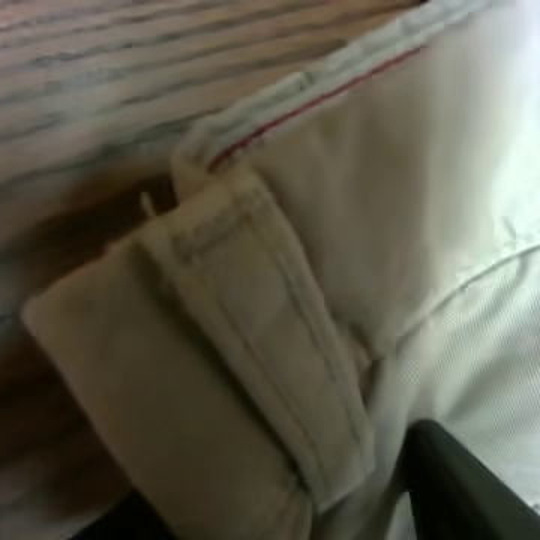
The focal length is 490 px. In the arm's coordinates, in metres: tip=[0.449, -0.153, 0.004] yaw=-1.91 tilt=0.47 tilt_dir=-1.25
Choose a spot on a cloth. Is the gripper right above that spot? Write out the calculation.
Cloth: at (476, 245)
Going straight down, the gripper lands at: (318, 446)
Gap right in the image ≈ 0.035 m
Gap up in the image ≈ 0.039 m
Image right, in the arm's axes = (cos(yaw), sin(yaw)) = (cos(-1.91), sin(-1.91)) = (-0.333, -0.943)
Image up, in the arm's axes = (-sin(yaw), cos(yaw)) = (0.943, -0.333)
Move = gap right * image right + gap up * image up = 0.035 * (-0.333, -0.943) + 0.039 * (0.943, -0.333) = (0.025, -0.046) m
Target = tip + move = (0.449, -0.153) + (0.025, -0.046) = (0.474, -0.199) m
Distance to move = sqrt(0.025^2 + (-0.046)^2) = 0.052 m
Lined up (within 0.02 m)? 0.052 >= 0.02, so no
